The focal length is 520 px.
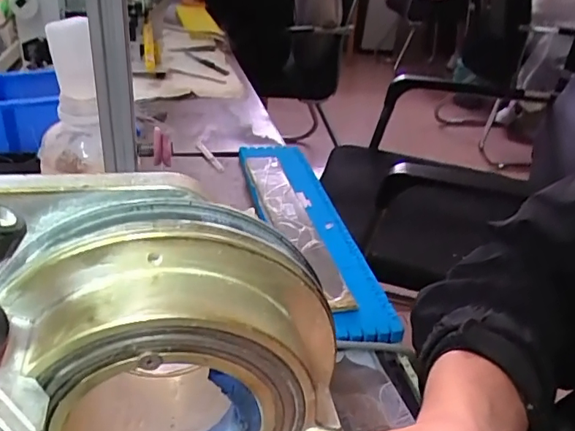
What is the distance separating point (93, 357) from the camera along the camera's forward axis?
14.1 cm

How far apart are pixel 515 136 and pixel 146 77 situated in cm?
207.3

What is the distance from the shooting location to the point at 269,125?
2.391 feet

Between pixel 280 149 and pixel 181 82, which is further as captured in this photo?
pixel 181 82

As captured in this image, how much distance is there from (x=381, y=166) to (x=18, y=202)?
107.9cm

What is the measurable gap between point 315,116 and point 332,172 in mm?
764

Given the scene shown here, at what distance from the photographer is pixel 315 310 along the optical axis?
17.5 cm

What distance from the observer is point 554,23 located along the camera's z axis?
6.426 ft

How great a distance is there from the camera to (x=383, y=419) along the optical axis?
35.3 cm

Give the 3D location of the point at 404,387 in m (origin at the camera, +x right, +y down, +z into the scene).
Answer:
(0.085, 0.125, 0.382)

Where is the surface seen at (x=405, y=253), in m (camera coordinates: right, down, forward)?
(0.198, 0.063, 0.882)

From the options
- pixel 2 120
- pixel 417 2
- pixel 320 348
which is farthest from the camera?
pixel 417 2

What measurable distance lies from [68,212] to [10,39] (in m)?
0.763

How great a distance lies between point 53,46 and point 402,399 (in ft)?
1.113

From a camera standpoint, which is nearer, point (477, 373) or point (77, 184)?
point (77, 184)

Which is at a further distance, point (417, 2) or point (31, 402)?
point (417, 2)

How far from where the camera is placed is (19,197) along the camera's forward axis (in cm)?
15.6

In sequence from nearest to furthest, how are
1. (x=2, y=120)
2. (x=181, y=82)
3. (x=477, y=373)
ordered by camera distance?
(x=477, y=373) < (x=2, y=120) < (x=181, y=82)

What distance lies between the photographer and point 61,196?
0.524 feet

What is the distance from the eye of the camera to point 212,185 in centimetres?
59.2

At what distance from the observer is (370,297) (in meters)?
0.438

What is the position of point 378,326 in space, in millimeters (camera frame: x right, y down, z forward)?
(71, 88, 414)
